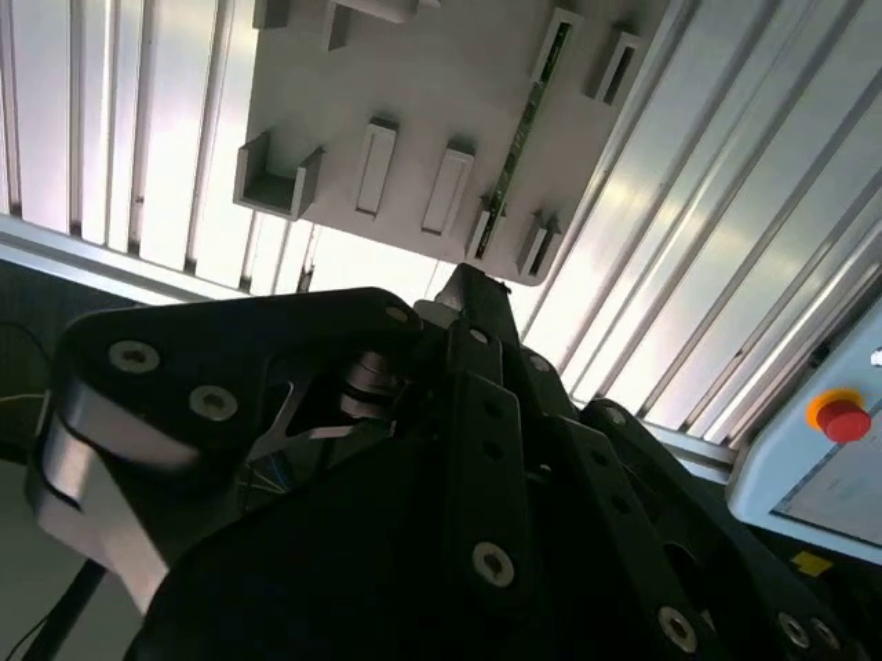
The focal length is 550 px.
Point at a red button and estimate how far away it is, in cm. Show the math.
Position in the image: (844, 420)
Edge pixels: (832, 402), (857, 440)
Size in pixels = sqrt((857 - 832)^2 + (440 - 402)^2) = 45 px
Physical size ≈ 2.9 cm
Depth = focal length * physical size / size in pixels = 550 * 2.9 / 45 = 35.4 cm
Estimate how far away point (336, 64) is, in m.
0.304
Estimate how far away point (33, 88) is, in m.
0.326
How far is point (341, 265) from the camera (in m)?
0.379
